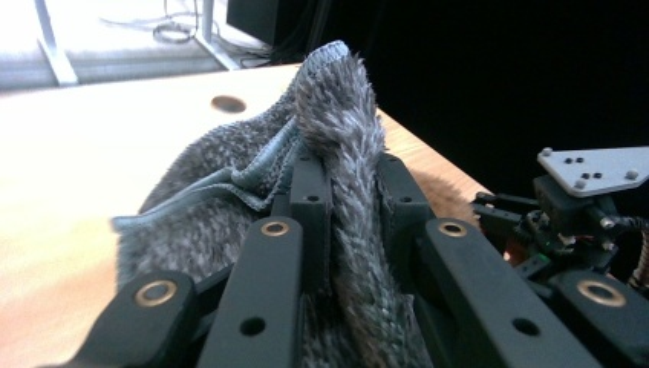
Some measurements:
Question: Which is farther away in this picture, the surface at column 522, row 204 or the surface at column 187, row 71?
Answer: The surface at column 187, row 71 is the farther one.

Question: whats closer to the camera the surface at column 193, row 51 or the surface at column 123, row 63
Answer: The surface at column 123, row 63, by the look of it.

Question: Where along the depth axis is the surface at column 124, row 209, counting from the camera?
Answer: Somewhere near 30.8 cm.

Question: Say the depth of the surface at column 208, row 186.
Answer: Roughly 13.6 cm from the viewpoint.

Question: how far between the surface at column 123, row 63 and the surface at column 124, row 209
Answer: It comes to 164.8 cm.

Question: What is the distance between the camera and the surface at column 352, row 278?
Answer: It's 8.3 cm away.

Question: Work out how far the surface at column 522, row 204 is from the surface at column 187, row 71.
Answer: My estimate is 180.2 cm.

